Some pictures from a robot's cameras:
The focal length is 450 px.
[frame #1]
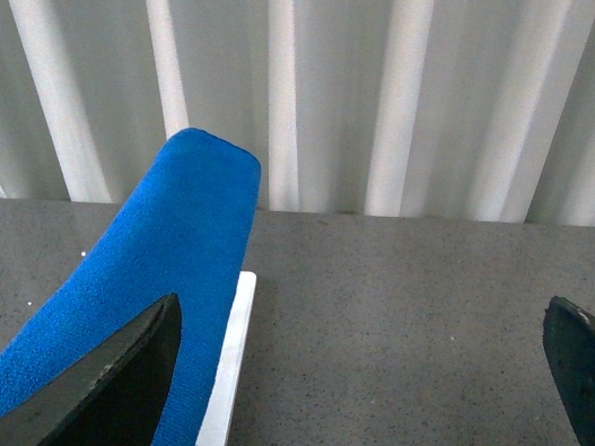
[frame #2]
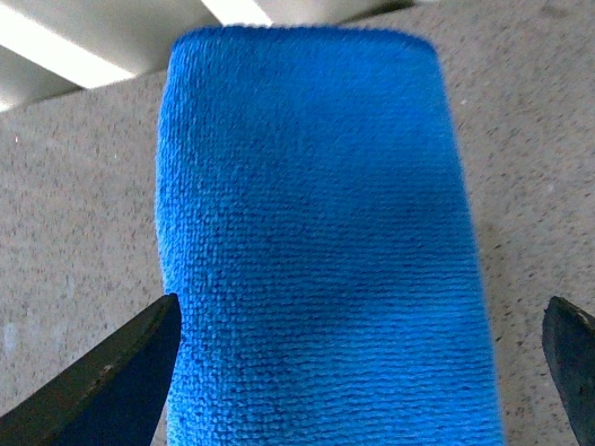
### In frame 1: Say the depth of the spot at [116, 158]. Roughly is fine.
665mm.

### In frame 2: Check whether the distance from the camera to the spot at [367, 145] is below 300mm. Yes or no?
Yes.

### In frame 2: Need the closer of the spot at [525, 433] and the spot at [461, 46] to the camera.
The spot at [525, 433].

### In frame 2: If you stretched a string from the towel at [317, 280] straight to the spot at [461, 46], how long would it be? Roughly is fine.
224mm.

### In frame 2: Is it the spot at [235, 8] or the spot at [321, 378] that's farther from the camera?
The spot at [235, 8].

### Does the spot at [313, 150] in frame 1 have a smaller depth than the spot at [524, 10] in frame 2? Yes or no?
No.

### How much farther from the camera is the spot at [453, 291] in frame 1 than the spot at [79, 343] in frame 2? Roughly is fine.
172mm.

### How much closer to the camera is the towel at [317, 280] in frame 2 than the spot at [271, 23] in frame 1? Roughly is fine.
403mm.

